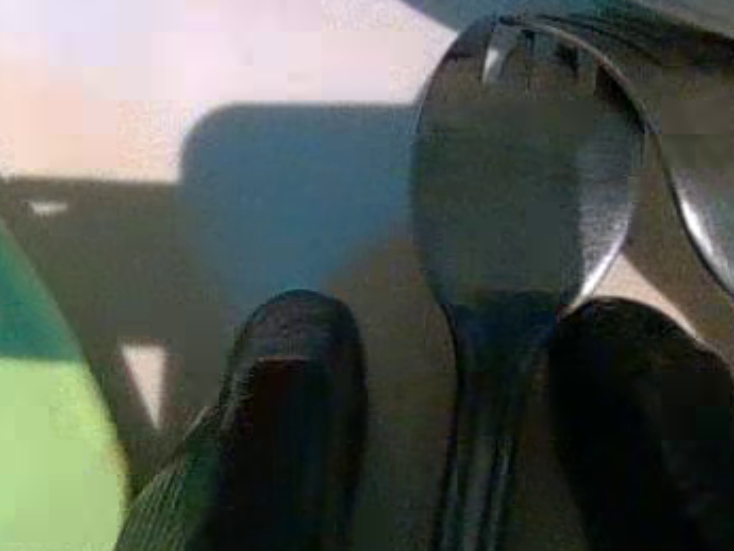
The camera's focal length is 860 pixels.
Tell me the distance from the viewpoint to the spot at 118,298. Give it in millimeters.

109 millimeters

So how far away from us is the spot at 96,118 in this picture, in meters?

0.120 meters

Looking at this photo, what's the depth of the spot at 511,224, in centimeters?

10.1 centimeters

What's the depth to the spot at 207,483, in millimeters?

71 millimeters

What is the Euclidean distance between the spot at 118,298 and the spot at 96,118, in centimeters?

2.8 centimeters

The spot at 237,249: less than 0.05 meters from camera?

no

